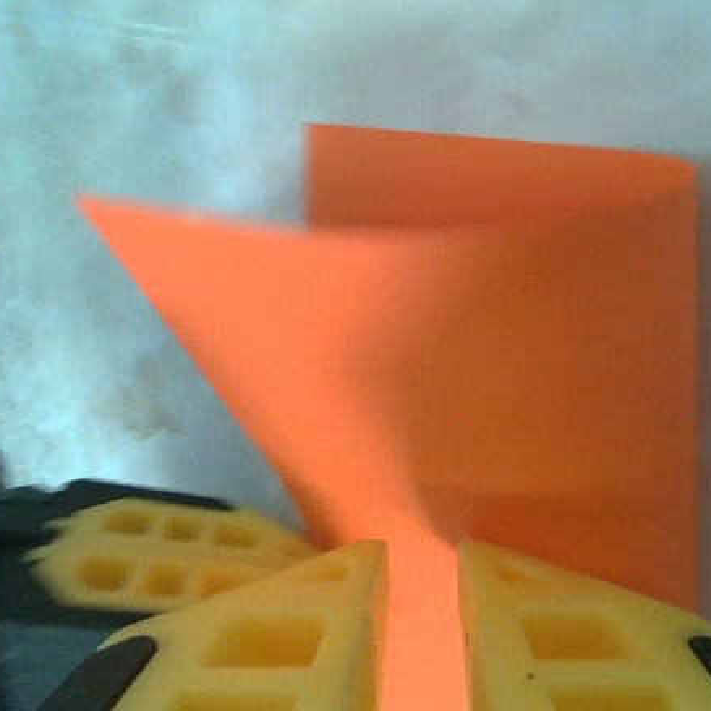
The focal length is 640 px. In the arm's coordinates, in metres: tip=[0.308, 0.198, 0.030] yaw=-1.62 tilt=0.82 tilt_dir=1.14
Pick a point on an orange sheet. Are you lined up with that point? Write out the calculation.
Orange sheet: at (538, 447)
Spot straight below the gripper: (494, 531)
Gap right in the image ≈ 0.008 m
Gap up in the image ≈ 0.016 m
Image right, in the arm's axes = (cos(yaw), sin(yaw)) = (cos(-1.62), sin(-1.62)) = (-0.049, -0.999)
Image up, in the arm's axes = (-sin(yaw), cos(yaw)) = (0.999, -0.049)
Move = gap right × image right + gap up × image up = 0.008 × (-0.049, -0.999) + 0.016 × (0.999, -0.049) = (0.016, -0.009) m
Goal = tip + move = (0.308, 0.198) + (0.016, -0.009) = (0.324, 0.189) m
Length of the move = √(0.016² + (-0.009)²) = 0.018 m
Lined up (within 0.02 m)? 0.018 < 0.02, so yes
